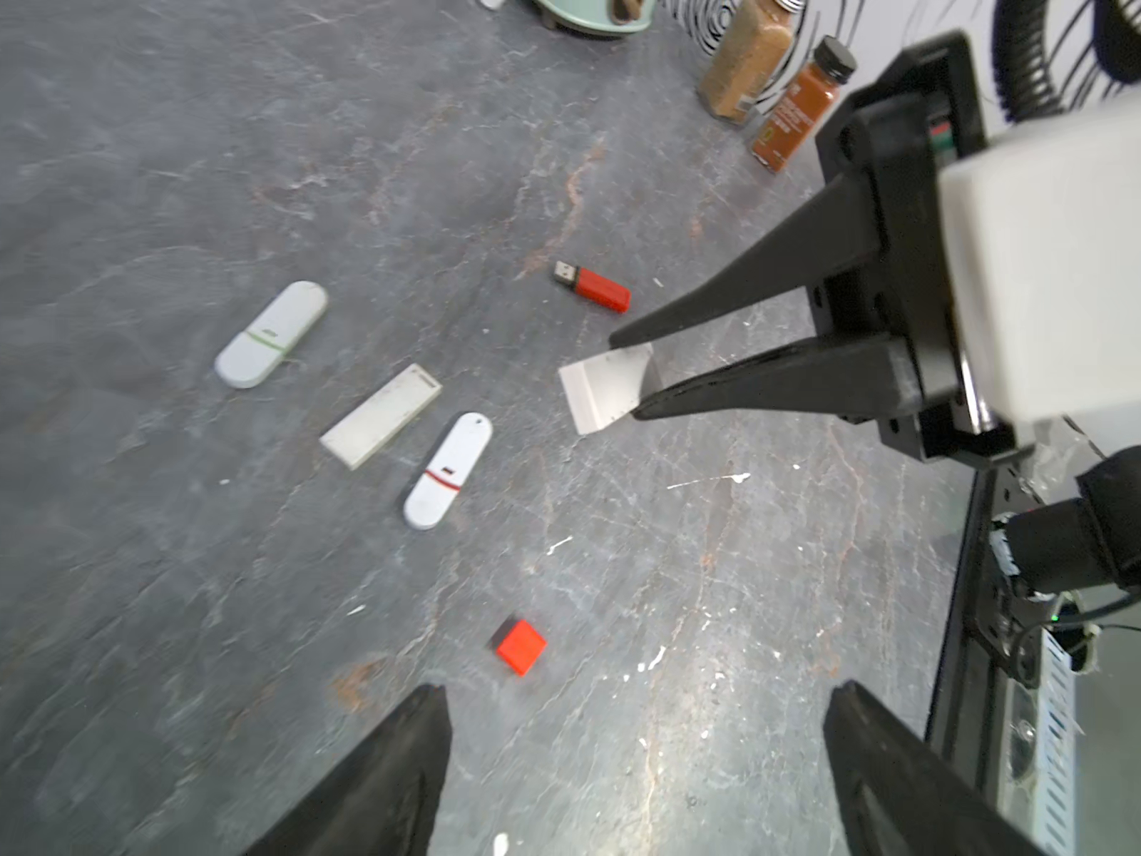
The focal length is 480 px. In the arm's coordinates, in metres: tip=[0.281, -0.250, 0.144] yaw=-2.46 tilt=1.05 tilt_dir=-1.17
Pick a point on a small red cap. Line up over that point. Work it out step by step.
Small red cap: at (520, 647)
Where the gripper would land: (492, 714)
Offset right in the picture ≈ 0.007 m
Offset up in the picture ≈ 0.025 m
Picture right, in the arm's axes = (cos(yaw), sin(yaw)) = (cos(-2.46), sin(-2.46)) = (-0.777, -0.630)
Picture up, in the arm's axes = (-sin(yaw), cos(yaw)) = (0.630, -0.777)
Move = offset right × picture right + offset up × picture up = 0.007 × (-0.777, -0.630) + 0.025 × (0.630, -0.777) = (0.010, -0.024) m
New position = tip + move = (0.281, -0.250) + (0.010, -0.024) = (0.291, -0.274) m
Distance to move = √(0.010² + (-0.024)²) = 0.026 m
Lined up before the move (within 0.02 m)? 0.026 ≥ 0.02, so no
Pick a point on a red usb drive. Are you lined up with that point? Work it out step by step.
Red usb drive: at (592, 287)
Where the gripper would land: (492, 714)
Offset right in the picture ≈ 0.028 m
Offset up in the picture ≈ 0.233 m
Picture right, in the arm's axes = (cos(yaw), sin(yaw)) = (cos(-2.46), sin(-2.46)) = (-0.777, -0.630)
Picture up, in the arm's axes = (-sin(yaw), cos(yaw)) = (0.630, -0.777)
Move = offset right × picture right + offset up × picture up = 0.028 × (-0.777, -0.630) + 0.233 × (0.630, -0.777) = (0.125, -0.199) m
New position = tip + move = (0.281, -0.250) + (0.125, -0.199) = (0.406, -0.449) m
Distance to move = √(0.125² + (-0.199)²) = 0.235 m
Lined up (within 0.02 m)? 0.235 ≥ 0.02, so no
